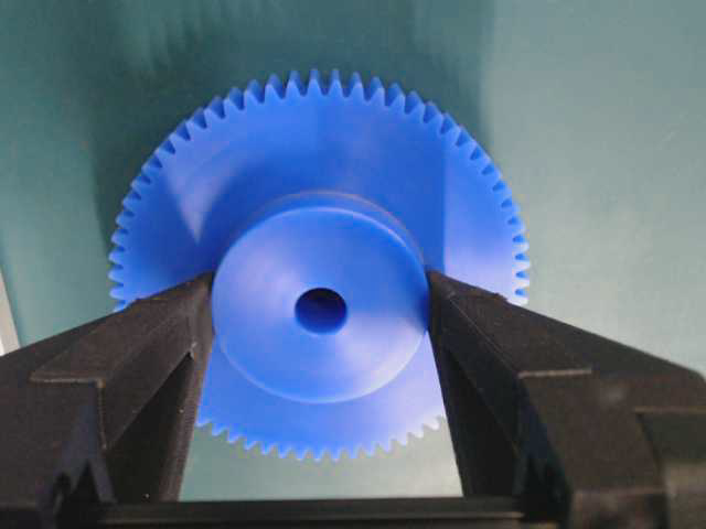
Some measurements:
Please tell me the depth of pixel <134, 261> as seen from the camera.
~164 millimetres
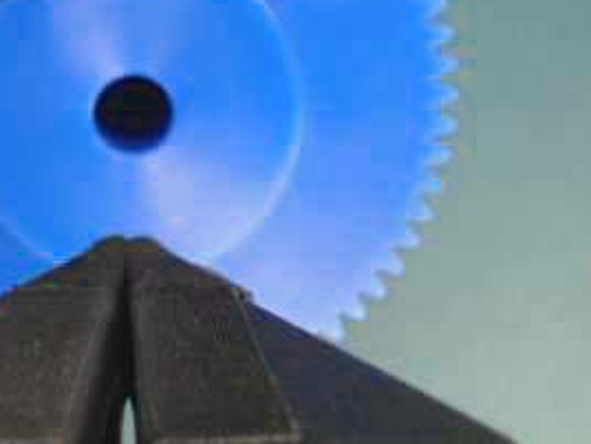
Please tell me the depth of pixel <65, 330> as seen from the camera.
~126 millimetres
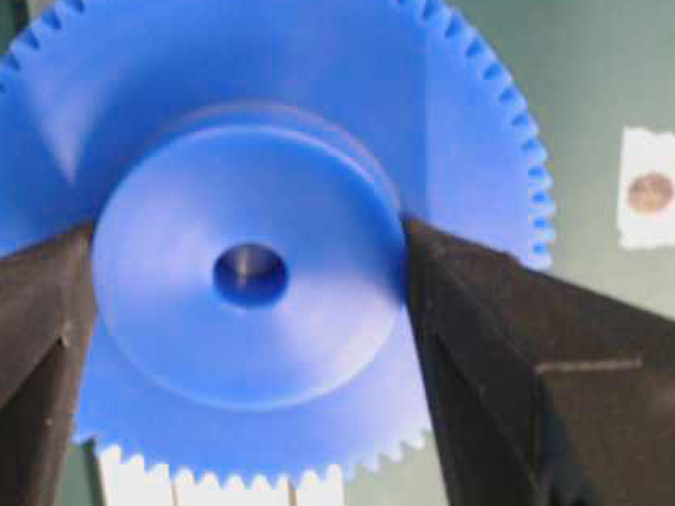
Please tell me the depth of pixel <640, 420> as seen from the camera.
~85 millimetres
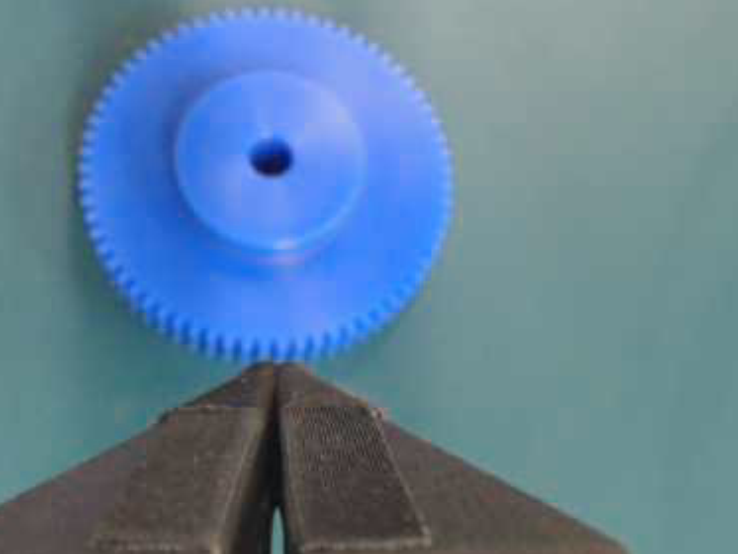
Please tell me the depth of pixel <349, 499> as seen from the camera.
~109 millimetres
